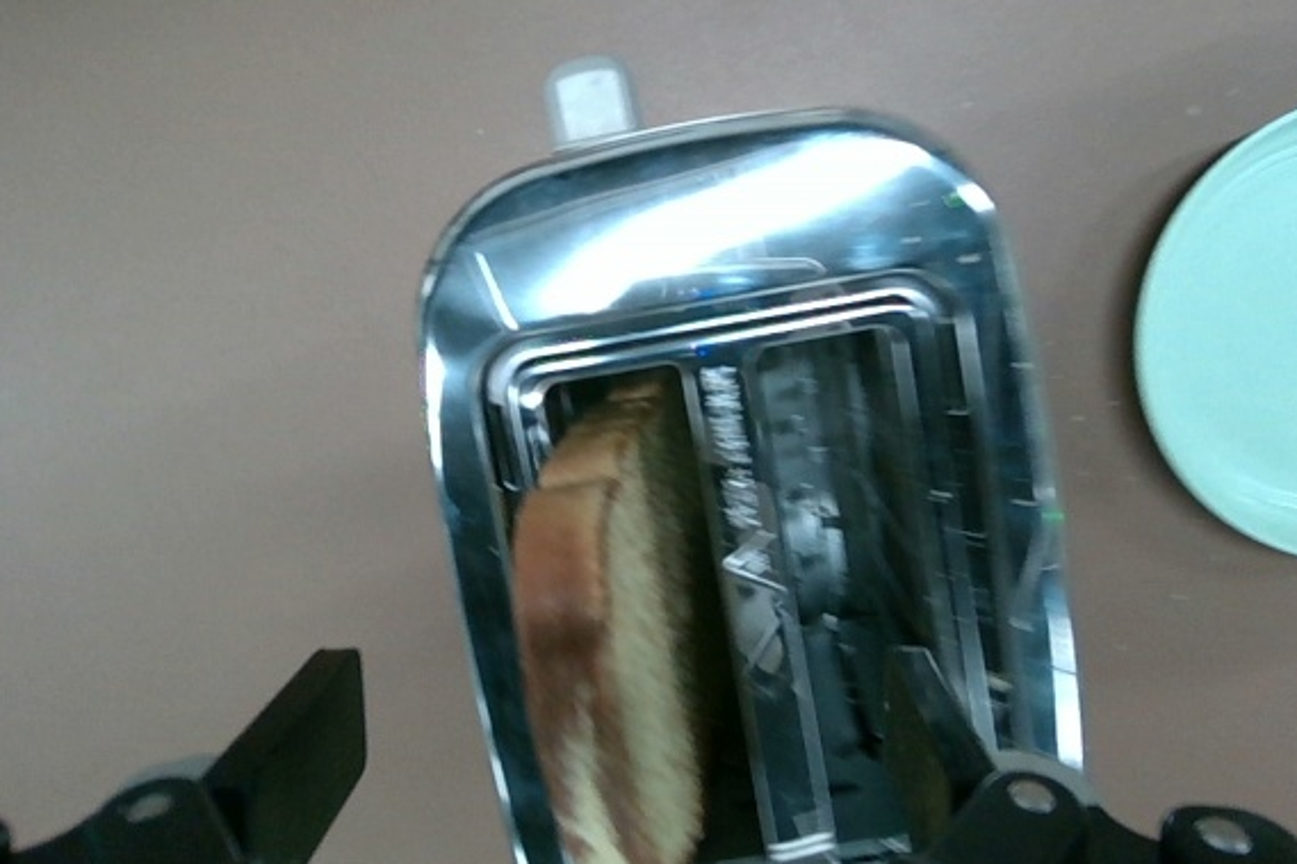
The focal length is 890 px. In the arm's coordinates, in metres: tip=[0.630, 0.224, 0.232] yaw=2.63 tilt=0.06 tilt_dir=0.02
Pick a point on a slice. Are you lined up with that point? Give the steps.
Slice: pixel (621, 641)
Where the gripper would land: (638, 615)
Offset right in the picture ~ -0.003 m
Offset up in the picture ~ -0.003 m
Picture right, in the arm's axes = (cos(yaw), sin(yaw)) = (cos(2.63), sin(2.63)) = (-0.872, 0.490)
Picture up, in the arm's axes = (-sin(yaw), cos(yaw)) = (-0.490, -0.872)
Move = offset right * picture right + offset up * picture up = -0.003 * (-0.872, 0.490) + (-0.003) * (-0.490, -0.872) = (0.004, 0.001) m
Target = tip + move = (0.630, 0.224) + (0.004, 0.001) = (0.634, 0.225) m
Distance to move = sqrt(0.004**2 + 0.001**2) = 0.004 m
Lined up (within 0.02 m)? 0.004 < 0.02, so yes
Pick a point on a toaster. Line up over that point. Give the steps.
Toaster: pixel (803, 265)
Where the gripper would land: (638, 615)
Offset right in the picture ~ 0.038 m
Offset up in the picture ~ 0.072 m
Picture right, in the arm's axes = (cos(yaw), sin(yaw)) = (cos(2.63), sin(2.63)) = (-0.872, 0.490)
Picture up, in the arm's axes = (-sin(yaw), cos(yaw)) = (-0.490, -0.872)
Move = offset right * picture right + offset up * picture up = 0.038 * (-0.872, 0.490) + 0.072 * (-0.490, -0.872) = (-0.068, -0.044) m
Target = tip + move = (0.630, 0.224) + (-0.068, -0.044) = (0.562, 0.180) m
Distance to move = sqrt((-0.068)**2 + (-0.044)**2) = 0.081 m
Lined up before the move (within 0.02 m)? 0.081 >= 0.02, so no
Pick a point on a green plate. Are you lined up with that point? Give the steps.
Green plate: pixel (1270, 318)
Where the gripper would land: (638, 615)
Offset right in the picture ~ 0.256 m
Offset up in the picture ~ 0.037 m
Picture right, in the arm's axes = (cos(yaw), sin(yaw)) = (cos(2.63), sin(2.63)) = (-0.872, 0.490)
Picture up, in the arm's axes = (-sin(yaw), cos(yaw)) = (-0.490, -0.872)
Move = offset right * picture right + offset up * picture up = 0.256 * (-0.872, 0.490) + 0.037 * (-0.490, -0.872) = (-0.241, 0.093) m
Target = tip + move = (0.630, 0.224) + (-0.241, 0.093) = (0.389, 0.317) m
Distance to move = sqrt((-0.241)**2 + 0.093**2) = 0.258 m
Lined up (within 0.02 m)? 0.258 >= 0.02, so no
